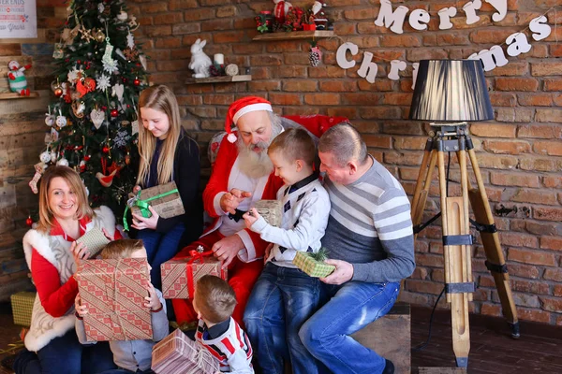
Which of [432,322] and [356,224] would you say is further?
[432,322]

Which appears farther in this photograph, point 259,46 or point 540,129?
point 259,46

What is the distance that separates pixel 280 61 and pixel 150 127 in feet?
3.68

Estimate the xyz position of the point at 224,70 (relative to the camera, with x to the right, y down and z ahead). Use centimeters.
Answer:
(-39, -81, 466)

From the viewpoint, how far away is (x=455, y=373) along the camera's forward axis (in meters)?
3.23

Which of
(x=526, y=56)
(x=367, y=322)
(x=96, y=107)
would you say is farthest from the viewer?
(x=96, y=107)

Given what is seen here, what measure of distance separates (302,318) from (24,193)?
2.73 metres

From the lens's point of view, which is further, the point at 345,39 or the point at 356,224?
the point at 345,39

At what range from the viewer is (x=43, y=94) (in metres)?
4.92

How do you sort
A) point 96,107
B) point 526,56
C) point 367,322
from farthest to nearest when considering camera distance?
1. point 96,107
2. point 526,56
3. point 367,322

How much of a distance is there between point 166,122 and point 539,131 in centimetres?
205

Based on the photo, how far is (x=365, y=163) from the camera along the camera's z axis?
3062 mm

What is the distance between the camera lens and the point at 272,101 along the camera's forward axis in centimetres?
454

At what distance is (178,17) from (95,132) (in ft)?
3.62

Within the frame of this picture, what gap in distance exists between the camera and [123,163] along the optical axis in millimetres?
4359

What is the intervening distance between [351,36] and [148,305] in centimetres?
208

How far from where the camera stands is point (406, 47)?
3918 mm

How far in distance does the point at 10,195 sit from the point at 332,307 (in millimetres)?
2862

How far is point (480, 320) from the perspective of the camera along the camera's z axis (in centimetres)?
395

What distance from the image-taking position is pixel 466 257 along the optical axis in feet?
11.0

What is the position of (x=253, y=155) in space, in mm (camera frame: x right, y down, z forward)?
(-145, -164, 3506)

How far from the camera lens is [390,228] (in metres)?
2.96

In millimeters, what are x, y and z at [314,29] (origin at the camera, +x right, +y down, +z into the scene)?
(203, -963, 4086)
